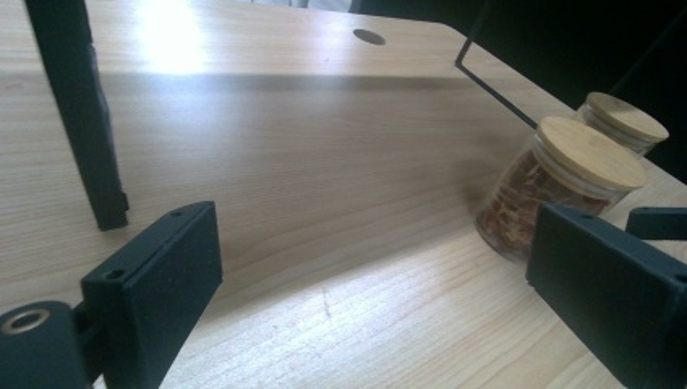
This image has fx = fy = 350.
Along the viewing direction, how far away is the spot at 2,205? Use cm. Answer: Roughly 13.3 cm.
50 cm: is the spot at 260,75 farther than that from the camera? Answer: no
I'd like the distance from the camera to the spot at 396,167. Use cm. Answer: Close to 22.4 cm.
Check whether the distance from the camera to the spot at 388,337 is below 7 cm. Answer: no
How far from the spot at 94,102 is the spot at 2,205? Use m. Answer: Around 0.069 m.
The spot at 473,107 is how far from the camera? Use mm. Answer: Maybe 332 mm.
